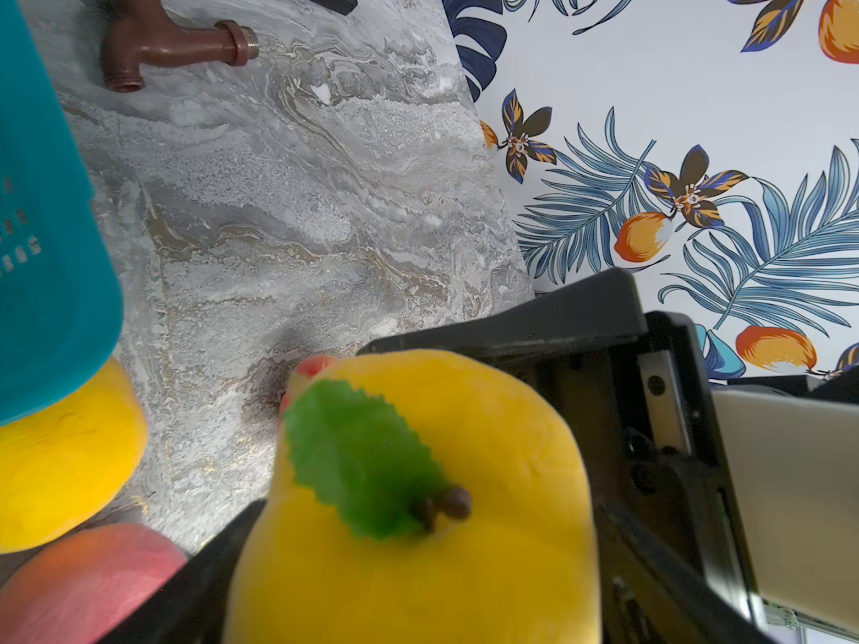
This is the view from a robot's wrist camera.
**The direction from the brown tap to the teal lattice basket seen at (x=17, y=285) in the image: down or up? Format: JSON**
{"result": "down"}

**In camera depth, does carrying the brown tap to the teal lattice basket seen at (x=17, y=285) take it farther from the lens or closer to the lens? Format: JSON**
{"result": "closer"}

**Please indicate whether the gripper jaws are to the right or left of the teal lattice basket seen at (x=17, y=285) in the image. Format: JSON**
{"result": "right"}

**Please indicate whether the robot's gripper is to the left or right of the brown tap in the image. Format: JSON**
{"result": "right"}

